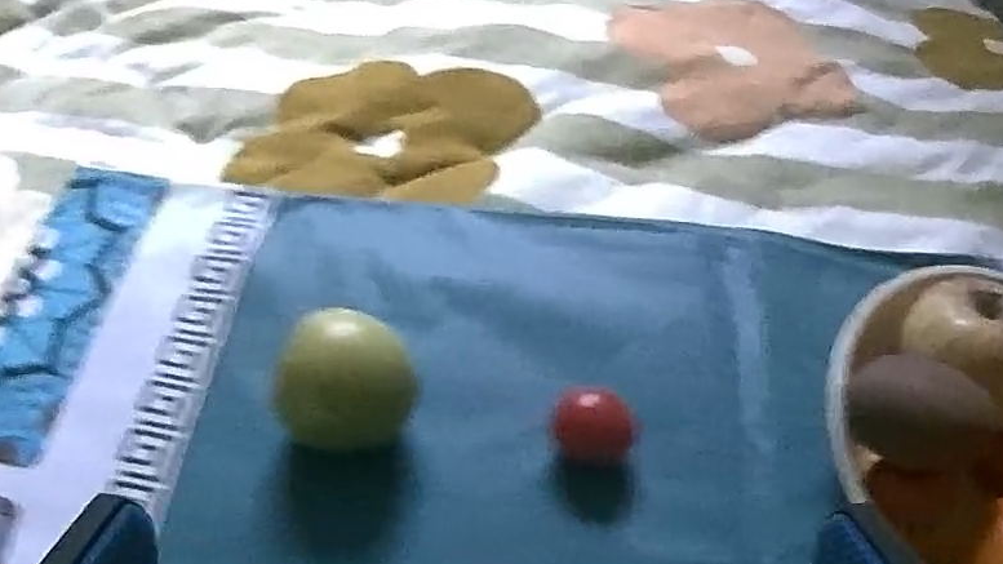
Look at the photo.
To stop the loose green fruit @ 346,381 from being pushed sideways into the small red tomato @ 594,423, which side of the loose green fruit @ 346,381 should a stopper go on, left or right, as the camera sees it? Right
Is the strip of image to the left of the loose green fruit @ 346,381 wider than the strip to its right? No
